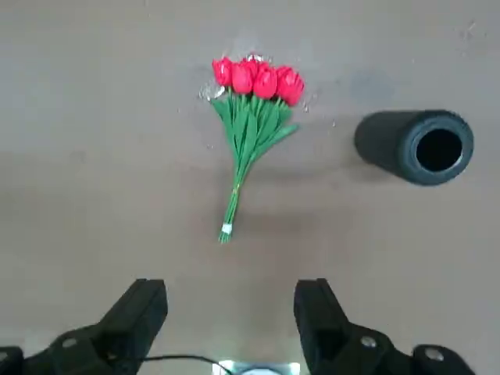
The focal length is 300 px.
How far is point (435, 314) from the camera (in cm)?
62.3
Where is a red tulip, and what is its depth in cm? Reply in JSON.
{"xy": [221, 66], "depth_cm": 50.3}
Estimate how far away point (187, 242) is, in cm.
61.1
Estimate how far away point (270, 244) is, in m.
0.604
